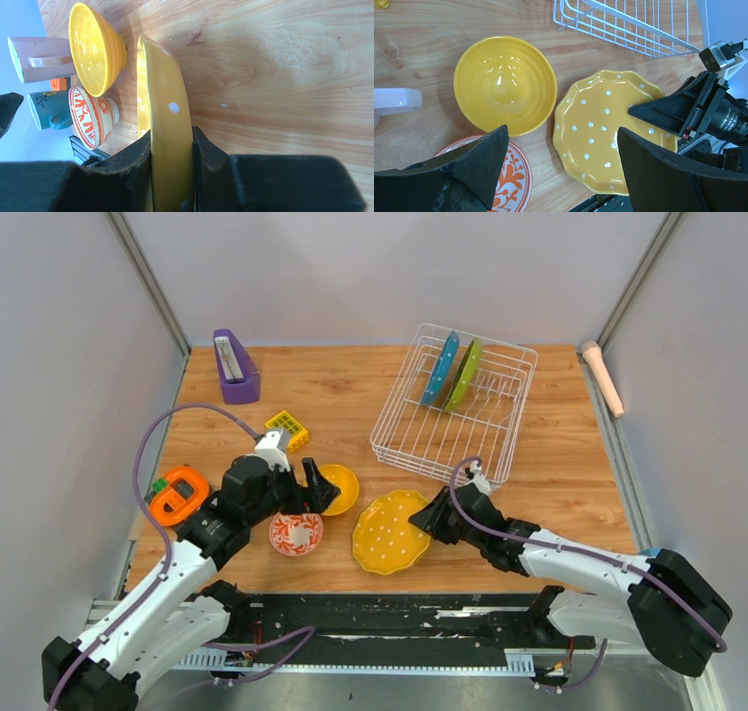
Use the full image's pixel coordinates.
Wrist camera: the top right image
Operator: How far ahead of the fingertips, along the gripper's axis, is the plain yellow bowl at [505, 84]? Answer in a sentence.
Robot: Looking down the gripper's axis, the fingertips are behind the plain yellow bowl at [505, 84] by 10.8cm.
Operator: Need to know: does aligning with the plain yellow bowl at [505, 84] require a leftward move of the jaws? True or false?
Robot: True
